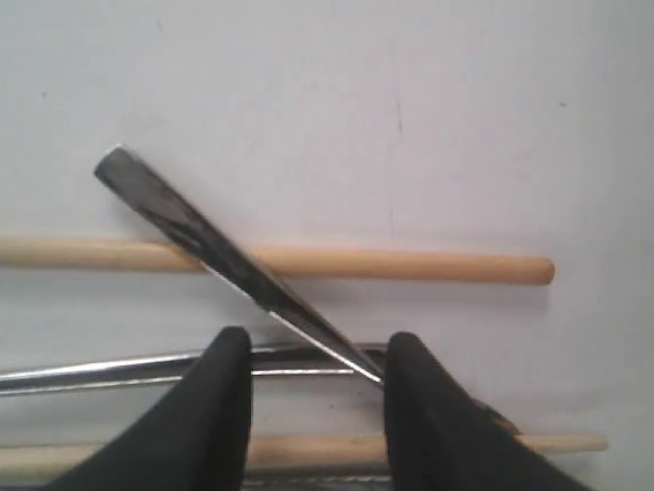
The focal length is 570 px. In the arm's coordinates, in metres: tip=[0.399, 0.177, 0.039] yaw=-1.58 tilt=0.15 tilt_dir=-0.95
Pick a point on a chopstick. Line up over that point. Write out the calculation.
Chopstick: pixel (33, 252)
Where the gripper would land: (320, 356)
Offset right in the picture ≈ -0.067 m
Offset up in the picture ≈ 0.027 m
Picture right, in the arm's axes = (cos(yaw), sin(yaw)) = (cos(-1.58), sin(-1.58)) = (-0.009, -1.000)
Picture up, in the arm's axes = (-sin(yaw), cos(yaw)) = (1.000, -0.009)
Move = offset right × picture right + offset up × picture up = -0.067 × (-0.009, -1.000) + 0.027 × (1.000, -0.009) = (0.028, 0.067) m
Goal = tip + move = (0.399, 0.177) + (0.028, 0.067) = (0.427, 0.244) m
Length of the move = √(0.028² + 0.067²) = 0.073 m
Lined up to begin with (within 0.02 m)? 0.073 ≥ 0.02, so no
